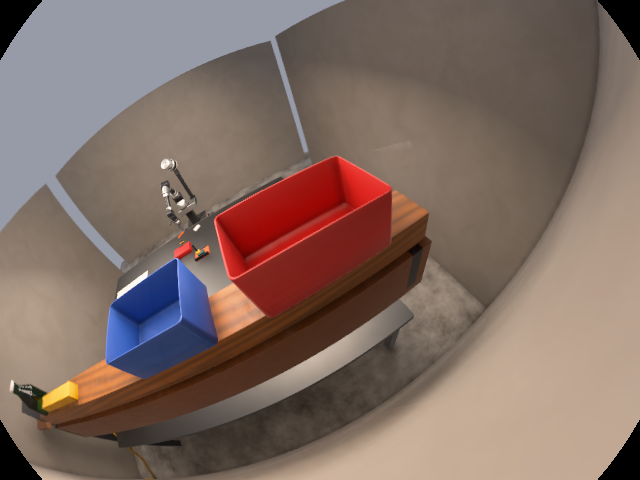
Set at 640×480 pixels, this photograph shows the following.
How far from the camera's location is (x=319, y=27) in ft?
5.228

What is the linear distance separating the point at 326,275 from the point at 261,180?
164.23 inches

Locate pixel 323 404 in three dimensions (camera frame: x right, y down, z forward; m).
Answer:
(0.030, 1.425, 1.548)

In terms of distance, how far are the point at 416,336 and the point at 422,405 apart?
1.725 m

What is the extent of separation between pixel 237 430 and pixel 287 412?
1.867 ft

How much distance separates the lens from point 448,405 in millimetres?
190

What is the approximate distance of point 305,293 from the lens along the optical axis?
21.89 inches

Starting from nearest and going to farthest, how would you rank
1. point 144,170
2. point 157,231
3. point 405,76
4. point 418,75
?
1. point 418,75
2. point 405,76
3. point 144,170
4. point 157,231

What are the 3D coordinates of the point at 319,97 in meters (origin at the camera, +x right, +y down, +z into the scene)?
(-0.007, -1.907, 2.538)

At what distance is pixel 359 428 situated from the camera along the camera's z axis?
1.980 ft

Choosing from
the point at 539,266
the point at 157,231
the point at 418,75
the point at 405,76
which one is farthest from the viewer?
the point at 157,231

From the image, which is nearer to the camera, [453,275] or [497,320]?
[497,320]

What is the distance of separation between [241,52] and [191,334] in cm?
414.8

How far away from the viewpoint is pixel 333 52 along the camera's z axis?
1.735m

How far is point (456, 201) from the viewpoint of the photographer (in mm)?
1575

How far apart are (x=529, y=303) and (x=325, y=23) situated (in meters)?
2.653

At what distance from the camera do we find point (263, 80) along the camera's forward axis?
3.128 meters

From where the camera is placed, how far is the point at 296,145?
13.992 feet

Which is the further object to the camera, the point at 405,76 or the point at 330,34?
the point at 330,34

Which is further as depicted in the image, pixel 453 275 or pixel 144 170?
pixel 144 170

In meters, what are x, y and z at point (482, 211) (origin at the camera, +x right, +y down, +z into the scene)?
(1.240, -0.217, 1.362)

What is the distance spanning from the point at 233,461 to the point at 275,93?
5.241 meters

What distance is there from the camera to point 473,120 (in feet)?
3.414
